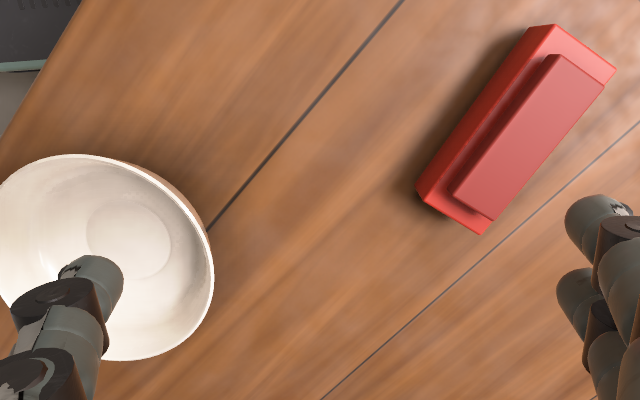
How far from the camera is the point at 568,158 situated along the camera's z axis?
301 mm

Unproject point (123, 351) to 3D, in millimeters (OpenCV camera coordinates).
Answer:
(-150, 115, 315)

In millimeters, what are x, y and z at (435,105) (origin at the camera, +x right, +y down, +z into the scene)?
(81, -67, 292)

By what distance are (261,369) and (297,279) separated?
100 millimetres

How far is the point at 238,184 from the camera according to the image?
0.316 metres

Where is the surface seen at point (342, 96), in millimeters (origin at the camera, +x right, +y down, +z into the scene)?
(16, -73, 291)

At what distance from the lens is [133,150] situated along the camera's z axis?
309mm

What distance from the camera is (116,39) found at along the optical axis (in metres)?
0.283

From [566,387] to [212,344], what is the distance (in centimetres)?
31.9

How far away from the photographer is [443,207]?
0.280m

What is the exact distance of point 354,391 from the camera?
380 mm

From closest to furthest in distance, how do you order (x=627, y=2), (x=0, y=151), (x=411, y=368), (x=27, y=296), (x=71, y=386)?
(x=71, y=386) → (x=27, y=296) → (x=627, y=2) → (x=0, y=151) → (x=411, y=368)

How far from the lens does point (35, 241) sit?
12.35 inches

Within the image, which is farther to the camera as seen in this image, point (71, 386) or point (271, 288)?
point (271, 288)

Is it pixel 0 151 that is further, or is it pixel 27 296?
pixel 0 151

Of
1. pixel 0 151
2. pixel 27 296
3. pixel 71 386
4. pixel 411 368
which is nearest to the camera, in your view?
pixel 71 386

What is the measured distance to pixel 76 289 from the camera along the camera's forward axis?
0.350 ft

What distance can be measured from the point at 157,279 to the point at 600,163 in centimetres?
35.0

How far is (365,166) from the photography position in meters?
0.308

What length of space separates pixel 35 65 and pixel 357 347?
32.34 inches

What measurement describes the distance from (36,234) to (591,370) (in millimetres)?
352

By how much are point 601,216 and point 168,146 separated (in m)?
0.277

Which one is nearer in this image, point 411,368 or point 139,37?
point 139,37
